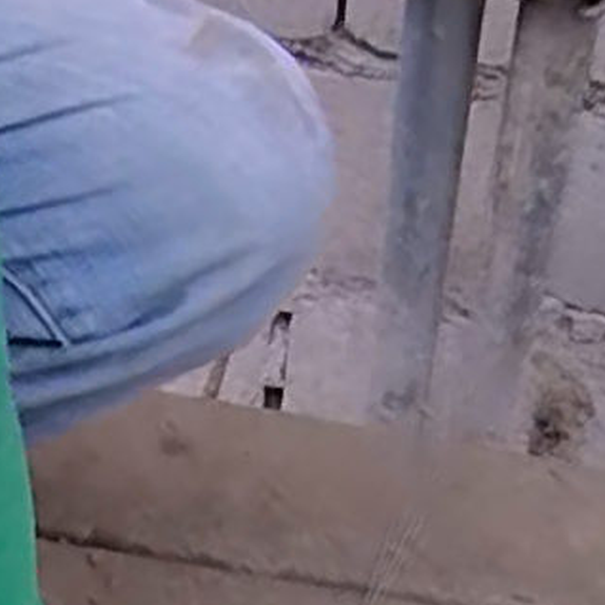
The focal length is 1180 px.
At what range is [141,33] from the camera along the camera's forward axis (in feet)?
1.330

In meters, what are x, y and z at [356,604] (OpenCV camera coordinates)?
(0.032, 0.176, 0.690)

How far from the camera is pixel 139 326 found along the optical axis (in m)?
0.411

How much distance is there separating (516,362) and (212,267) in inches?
18.19

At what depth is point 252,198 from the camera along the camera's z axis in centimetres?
40.1

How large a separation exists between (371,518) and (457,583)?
2.73 inches

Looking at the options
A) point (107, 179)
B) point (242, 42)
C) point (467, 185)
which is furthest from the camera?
point (467, 185)

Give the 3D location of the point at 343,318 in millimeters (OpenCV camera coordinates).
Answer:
(39, 15, 1119)

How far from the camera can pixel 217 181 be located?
1.303 ft

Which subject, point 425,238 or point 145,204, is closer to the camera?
point 145,204

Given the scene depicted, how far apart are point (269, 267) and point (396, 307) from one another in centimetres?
40.6

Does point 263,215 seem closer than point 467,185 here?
Yes

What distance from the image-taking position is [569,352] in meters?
1.123

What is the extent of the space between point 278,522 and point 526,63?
0.315 m

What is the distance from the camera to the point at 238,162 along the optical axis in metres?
0.399

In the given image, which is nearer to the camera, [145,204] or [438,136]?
[145,204]

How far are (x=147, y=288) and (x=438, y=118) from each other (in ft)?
1.188

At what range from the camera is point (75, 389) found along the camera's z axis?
0.433 metres

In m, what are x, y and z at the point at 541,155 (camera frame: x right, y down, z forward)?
(0.146, -0.090, 0.720)

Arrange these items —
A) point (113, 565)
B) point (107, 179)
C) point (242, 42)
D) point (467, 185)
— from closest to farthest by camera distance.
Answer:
1. point (107, 179)
2. point (242, 42)
3. point (113, 565)
4. point (467, 185)

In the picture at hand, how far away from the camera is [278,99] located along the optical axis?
16.44 inches

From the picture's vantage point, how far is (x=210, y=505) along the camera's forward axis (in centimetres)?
74.3

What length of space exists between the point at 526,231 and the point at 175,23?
396mm
